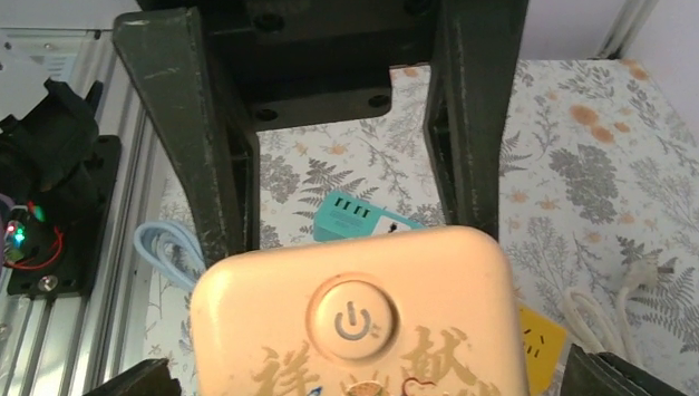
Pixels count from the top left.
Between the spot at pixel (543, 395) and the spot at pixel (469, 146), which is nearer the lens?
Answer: The spot at pixel (469, 146) is the nearer one.
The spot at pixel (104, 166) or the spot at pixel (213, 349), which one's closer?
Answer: The spot at pixel (213, 349) is the nearer one.
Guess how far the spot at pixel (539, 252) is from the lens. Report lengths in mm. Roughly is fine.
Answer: Its depth is about 517mm.
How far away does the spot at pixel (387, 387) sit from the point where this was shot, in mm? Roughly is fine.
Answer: Depth: 76mm.
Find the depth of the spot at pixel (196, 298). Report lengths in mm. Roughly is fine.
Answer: 81mm or so.
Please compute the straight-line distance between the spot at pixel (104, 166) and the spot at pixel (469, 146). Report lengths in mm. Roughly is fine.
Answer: 517mm
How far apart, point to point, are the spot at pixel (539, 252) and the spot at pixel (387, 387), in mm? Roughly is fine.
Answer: Roughly 487mm in a straight line.
